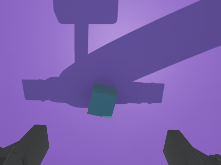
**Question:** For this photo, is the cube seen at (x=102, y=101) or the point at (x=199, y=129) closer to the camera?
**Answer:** the cube seen at (x=102, y=101)

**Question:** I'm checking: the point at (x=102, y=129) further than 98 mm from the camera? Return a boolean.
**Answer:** true

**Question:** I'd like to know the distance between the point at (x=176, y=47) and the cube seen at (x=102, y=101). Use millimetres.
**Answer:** 114 mm

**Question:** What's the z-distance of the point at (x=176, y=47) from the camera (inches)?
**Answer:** 7.3 in

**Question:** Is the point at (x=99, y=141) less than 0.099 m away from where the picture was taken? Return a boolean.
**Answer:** false

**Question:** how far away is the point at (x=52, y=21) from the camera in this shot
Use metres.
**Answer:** 0.171 m

